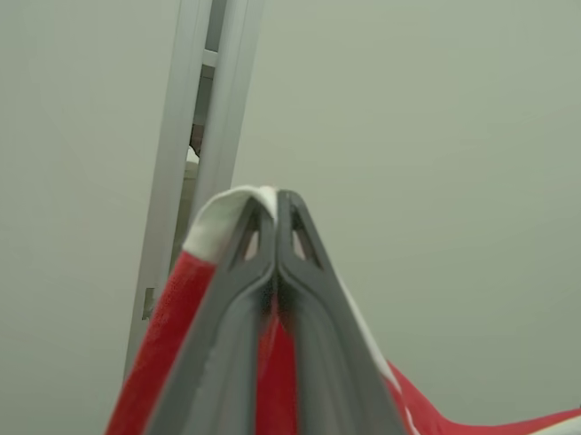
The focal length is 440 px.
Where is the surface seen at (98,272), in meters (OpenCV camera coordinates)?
(-0.187, 0.054, 0.416)

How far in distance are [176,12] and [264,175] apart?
194mm

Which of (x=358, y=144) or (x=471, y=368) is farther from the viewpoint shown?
(x=471, y=368)

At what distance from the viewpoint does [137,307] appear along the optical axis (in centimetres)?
44.4

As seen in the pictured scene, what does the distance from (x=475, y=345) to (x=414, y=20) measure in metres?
0.530

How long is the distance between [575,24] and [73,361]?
34.93 inches

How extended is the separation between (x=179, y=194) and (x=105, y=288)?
118 millimetres

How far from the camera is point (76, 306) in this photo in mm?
412

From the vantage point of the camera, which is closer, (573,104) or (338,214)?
(338,214)

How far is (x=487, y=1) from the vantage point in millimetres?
604

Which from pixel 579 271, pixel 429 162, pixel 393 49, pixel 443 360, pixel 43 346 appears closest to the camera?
pixel 43 346

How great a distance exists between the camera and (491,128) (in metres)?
0.663

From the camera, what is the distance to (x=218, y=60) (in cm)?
43.6

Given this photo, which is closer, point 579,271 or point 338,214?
point 338,214

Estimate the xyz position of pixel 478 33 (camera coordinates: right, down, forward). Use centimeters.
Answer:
(26.8, -26.3, 60.9)

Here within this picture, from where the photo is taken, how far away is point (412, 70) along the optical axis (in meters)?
0.561

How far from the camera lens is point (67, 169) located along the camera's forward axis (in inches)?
14.99

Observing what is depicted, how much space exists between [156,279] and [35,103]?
207 mm

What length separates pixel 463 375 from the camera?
29.61 inches

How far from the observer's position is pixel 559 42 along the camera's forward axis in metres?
0.707

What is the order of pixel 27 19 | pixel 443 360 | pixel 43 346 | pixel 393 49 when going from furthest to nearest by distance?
pixel 443 360 > pixel 393 49 > pixel 43 346 > pixel 27 19

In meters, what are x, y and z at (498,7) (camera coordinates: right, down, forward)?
(0.302, -0.306, 0.618)

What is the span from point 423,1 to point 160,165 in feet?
1.308
